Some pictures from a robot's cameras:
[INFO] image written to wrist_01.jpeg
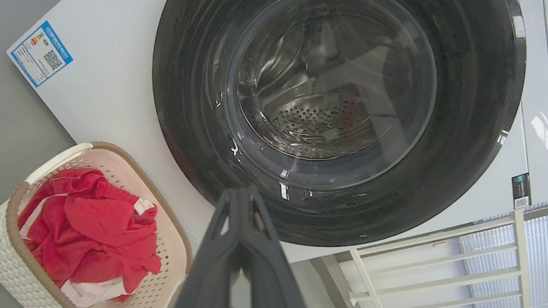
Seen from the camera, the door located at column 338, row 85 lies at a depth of 41.7 centimetres.
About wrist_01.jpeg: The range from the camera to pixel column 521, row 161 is 41.5 centimetres.
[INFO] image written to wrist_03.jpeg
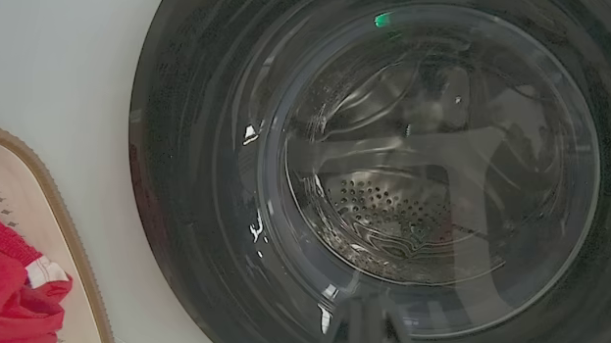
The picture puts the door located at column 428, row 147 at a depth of 40.3 centimetres.
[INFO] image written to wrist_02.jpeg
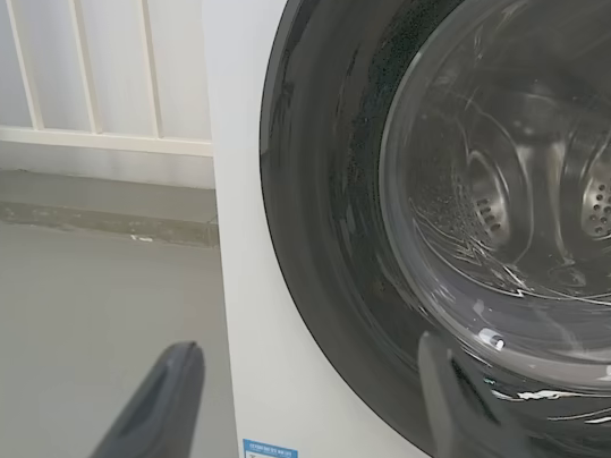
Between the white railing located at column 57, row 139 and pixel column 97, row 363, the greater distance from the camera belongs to the white railing located at column 57, row 139.
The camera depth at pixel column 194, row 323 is 99.7 centimetres.
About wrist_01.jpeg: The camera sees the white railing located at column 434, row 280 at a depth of 140.7 centimetres.
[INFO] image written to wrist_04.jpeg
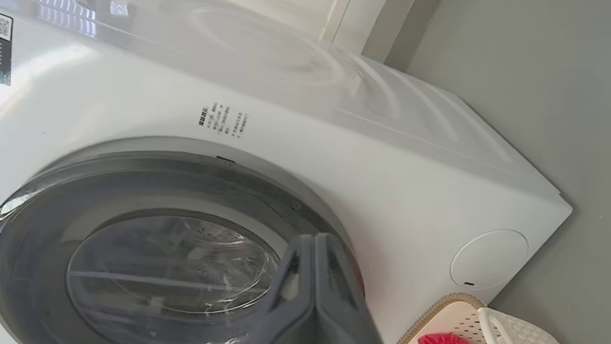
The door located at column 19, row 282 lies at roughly 45.1 centimetres from the camera.
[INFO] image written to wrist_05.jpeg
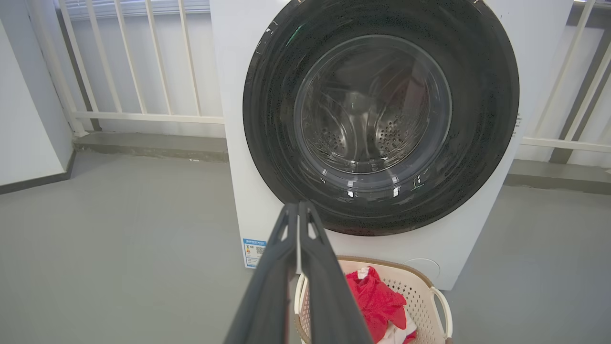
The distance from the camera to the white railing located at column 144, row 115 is 127.7 centimetres.
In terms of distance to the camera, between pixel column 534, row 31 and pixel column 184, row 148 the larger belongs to pixel column 184, row 148.
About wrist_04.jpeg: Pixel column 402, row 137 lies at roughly 44.4 centimetres from the camera.
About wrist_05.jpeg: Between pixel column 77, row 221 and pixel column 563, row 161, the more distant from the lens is pixel column 563, row 161.
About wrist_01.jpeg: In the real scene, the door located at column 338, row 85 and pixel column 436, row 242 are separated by 121.1 centimetres, point to point.
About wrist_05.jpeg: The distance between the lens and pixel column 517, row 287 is 60.6 centimetres.
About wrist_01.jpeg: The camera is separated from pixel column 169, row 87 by 37.2 centimetres.
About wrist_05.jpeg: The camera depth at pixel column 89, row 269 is 64.1 centimetres.
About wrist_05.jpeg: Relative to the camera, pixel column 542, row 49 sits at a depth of 33.9 centimetres.
